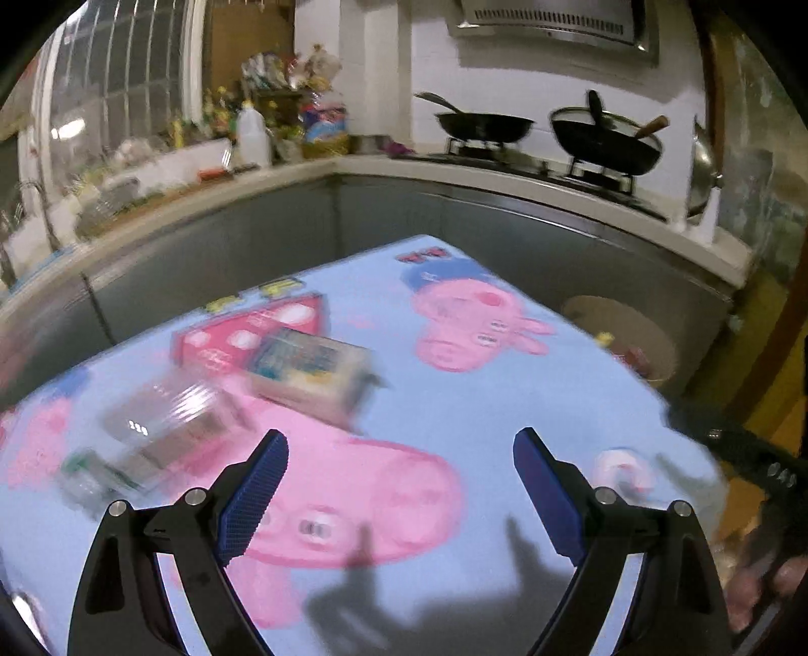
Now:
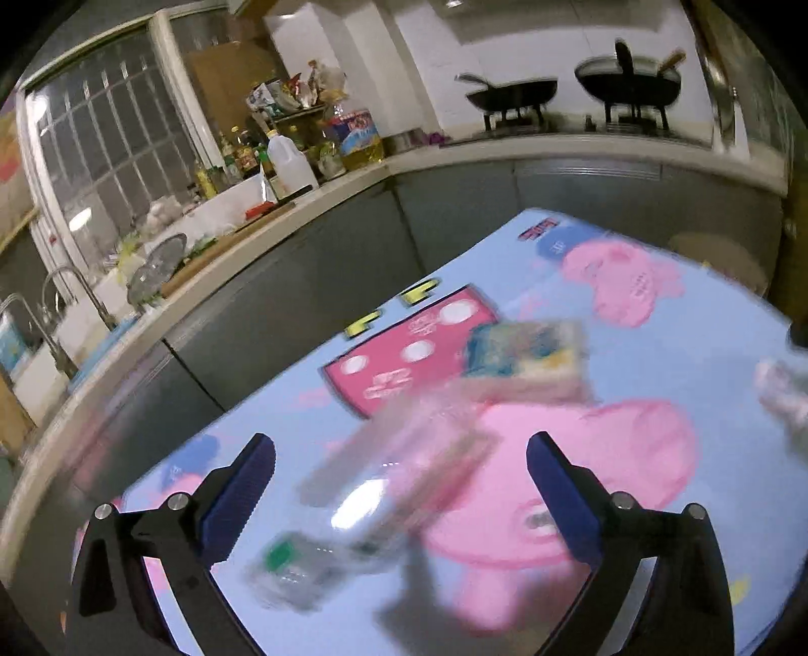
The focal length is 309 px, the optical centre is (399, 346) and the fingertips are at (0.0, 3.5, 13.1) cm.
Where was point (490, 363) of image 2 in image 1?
[268, 364]
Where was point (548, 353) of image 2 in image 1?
[317, 371]
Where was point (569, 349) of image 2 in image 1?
[339, 374]
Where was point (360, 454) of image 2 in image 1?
[145, 406]
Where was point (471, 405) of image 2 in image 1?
[246, 396]
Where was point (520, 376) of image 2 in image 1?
[282, 383]
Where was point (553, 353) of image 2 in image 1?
[321, 373]
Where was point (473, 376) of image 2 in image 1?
[249, 371]
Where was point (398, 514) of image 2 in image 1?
[144, 458]
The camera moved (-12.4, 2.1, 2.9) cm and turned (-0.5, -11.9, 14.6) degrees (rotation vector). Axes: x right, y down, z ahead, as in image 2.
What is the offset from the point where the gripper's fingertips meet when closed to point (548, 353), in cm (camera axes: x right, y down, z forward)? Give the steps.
Same point in image 1: (317, 371)
Lens distortion: too large to triangulate
Depth by eye ≈ 22.3 cm
Right of the camera ≈ 11.7 cm
Down from the camera ≈ 0.6 cm
From the fingertips = (right, down, depth) - fingertips = (11.7, 0.6, 22.3) - (0.0, 3.5, 13.1) = (11.7, -2.9, 9.2) cm
Between the fingers? no
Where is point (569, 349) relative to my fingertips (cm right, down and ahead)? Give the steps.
Same point in image 1: (339, 374)
Lens distortion: too large to triangulate
Depth by eye ≈ 21.9 cm
Right of the camera ≈ 13.5 cm
Down from the camera ≈ 0.3 cm
From the fingertips = (right, down, depth) - fingertips = (13.5, 0.3, 21.9) - (0.0, 3.5, 13.1) = (13.5, -3.2, 8.8) cm
Between the fingers? no
